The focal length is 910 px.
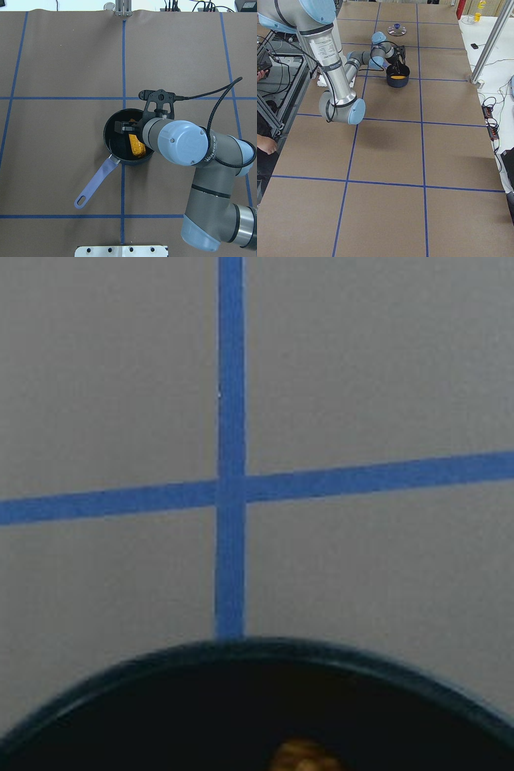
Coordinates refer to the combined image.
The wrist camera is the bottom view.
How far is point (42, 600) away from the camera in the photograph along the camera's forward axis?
0.314 metres

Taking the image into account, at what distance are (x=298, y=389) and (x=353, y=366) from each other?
2.1 centimetres

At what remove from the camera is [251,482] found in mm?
316

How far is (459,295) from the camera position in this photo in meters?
0.328

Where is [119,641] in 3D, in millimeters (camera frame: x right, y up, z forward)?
(-46, -43, 302)

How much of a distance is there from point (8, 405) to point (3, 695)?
11.5cm

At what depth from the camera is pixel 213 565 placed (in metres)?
0.306

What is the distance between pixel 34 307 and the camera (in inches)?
14.49

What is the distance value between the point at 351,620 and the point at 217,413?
0.092 m

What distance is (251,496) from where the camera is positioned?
31.4 cm

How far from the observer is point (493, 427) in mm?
305

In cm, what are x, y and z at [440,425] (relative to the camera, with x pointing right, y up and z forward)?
(6.1, 3.0, 30.9)

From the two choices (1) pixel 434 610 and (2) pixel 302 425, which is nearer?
(1) pixel 434 610

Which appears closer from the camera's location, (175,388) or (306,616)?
(306,616)

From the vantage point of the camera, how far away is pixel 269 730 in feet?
0.850

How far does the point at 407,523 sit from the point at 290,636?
5.2cm

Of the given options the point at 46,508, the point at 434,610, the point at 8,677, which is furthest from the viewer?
the point at 46,508

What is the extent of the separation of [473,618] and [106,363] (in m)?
0.167

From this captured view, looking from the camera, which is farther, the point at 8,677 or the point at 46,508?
the point at 46,508

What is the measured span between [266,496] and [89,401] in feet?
0.271

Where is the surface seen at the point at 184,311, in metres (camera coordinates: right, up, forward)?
(-0.028, 0.079, 0.351)

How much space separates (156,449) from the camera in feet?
1.078

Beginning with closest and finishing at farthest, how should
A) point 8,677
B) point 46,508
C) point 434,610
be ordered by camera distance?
1. point 434,610
2. point 8,677
3. point 46,508
